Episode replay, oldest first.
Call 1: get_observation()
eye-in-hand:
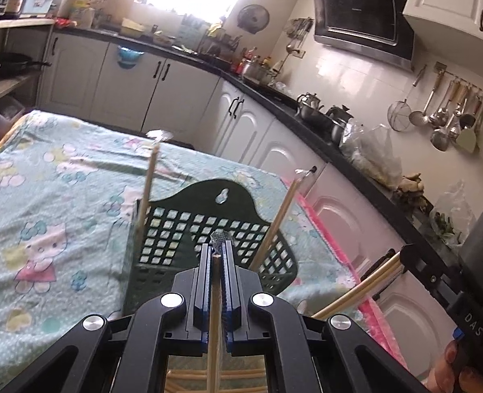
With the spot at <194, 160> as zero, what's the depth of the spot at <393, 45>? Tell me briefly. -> Around 34.8 cm deeper.
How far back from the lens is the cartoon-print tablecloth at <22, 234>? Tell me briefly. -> 22.6 cm from the camera.
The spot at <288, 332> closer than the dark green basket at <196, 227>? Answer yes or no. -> Yes.
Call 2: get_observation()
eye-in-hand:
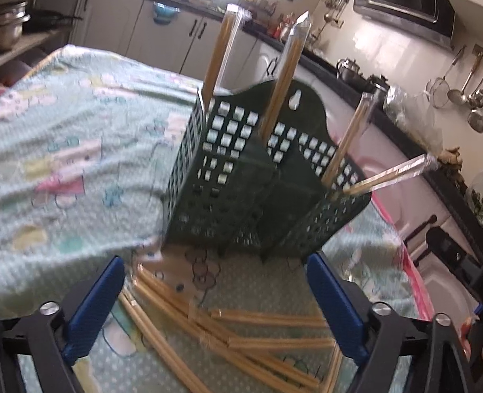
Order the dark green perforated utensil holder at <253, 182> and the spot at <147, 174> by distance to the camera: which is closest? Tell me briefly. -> Closer: the dark green perforated utensil holder at <253, 182>
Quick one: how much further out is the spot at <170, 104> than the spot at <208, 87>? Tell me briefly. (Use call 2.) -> 21.8 cm farther.
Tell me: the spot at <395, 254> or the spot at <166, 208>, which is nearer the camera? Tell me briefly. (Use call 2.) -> The spot at <166, 208> is closer to the camera.
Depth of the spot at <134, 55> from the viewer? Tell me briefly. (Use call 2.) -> It's 137.9 cm away.
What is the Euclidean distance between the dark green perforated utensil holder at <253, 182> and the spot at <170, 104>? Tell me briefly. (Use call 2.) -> 30.1 cm or so.
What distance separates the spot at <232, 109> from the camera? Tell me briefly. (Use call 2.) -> It's roughly 21.1 cm from the lens.
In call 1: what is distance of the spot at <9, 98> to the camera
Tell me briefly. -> About 83.6 cm from the camera.
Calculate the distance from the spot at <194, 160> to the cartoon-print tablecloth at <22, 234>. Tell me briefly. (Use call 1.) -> About 45.1 cm.
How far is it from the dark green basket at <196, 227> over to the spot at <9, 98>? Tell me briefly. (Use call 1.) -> Roughly 145.2 cm in a straight line.
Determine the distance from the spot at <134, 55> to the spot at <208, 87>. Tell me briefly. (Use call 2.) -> ~161.9 cm
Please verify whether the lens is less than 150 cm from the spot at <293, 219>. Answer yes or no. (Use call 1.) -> Yes.
